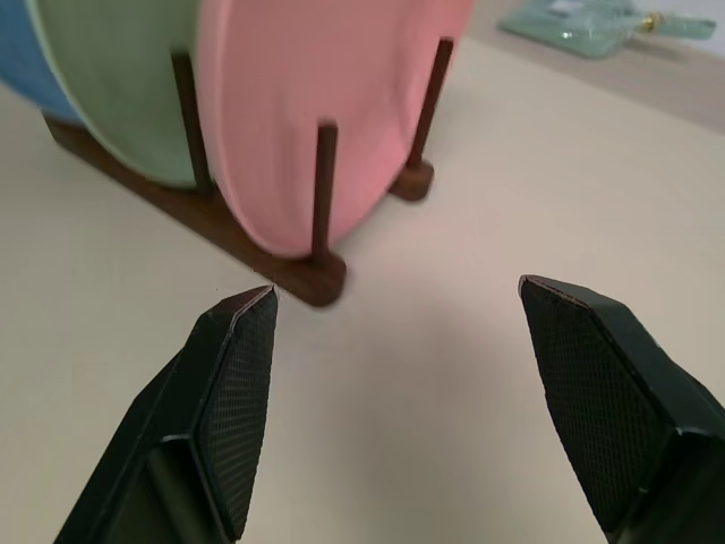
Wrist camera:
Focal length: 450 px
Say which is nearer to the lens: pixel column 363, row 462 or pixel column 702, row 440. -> Pixel column 702, row 440.
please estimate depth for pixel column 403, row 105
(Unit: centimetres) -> 27 cm.
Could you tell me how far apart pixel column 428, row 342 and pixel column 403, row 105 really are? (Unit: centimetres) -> 14 cm.
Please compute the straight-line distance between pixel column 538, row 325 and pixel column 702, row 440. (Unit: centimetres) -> 4 cm.
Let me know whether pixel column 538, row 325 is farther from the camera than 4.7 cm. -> Yep.
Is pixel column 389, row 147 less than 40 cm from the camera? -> Yep.
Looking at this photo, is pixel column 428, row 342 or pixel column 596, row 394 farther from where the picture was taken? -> Pixel column 428, row 342.
